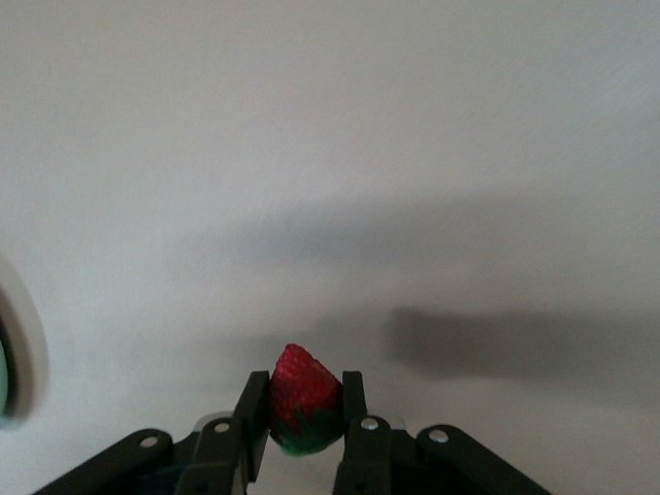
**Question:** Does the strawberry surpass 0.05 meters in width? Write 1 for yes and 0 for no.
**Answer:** 0

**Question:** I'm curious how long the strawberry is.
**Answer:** 0.037 meters

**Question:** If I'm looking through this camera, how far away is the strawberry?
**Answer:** 0.139 meters

